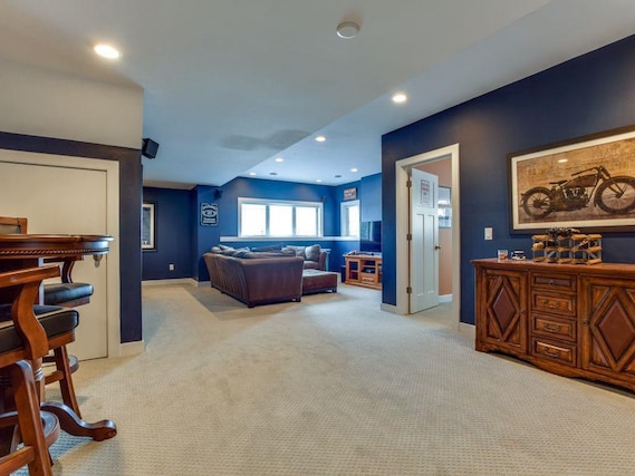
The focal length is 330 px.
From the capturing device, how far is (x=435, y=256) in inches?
184

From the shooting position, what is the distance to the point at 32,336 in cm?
112

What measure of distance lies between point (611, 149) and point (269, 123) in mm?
3049

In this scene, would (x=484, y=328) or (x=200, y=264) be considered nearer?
(x=484, y=328)

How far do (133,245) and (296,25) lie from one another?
2226 millimetres

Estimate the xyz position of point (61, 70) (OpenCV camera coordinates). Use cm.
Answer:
(-198, -130, 261)

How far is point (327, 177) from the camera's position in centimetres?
812

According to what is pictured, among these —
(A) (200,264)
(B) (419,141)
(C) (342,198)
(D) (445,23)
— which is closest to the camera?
(D) (445,23)

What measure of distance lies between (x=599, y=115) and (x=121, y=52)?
11.7 ft

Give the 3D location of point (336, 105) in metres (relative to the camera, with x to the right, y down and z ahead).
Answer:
(0.19, -1.27, 3.12)

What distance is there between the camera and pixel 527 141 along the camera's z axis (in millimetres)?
2951

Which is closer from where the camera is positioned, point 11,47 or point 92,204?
point 11,47

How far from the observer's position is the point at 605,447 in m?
1.53

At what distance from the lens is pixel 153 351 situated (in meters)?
2.99

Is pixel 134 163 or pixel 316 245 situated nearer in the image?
pixel 134 163

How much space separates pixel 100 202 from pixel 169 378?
1591mm

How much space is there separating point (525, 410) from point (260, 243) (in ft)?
22.6

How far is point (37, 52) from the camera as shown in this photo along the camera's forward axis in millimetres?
2363

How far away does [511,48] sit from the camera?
250cm

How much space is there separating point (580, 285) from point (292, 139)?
3315 millimetres

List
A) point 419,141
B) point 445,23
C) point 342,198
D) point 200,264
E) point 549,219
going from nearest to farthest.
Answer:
point 445,23 < point 549,219 < point 419,141 < point 200,264 < point 342,198

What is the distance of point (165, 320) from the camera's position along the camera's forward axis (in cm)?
414

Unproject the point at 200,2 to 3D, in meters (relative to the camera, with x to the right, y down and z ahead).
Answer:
(-0.64, -1.29, 1.81)
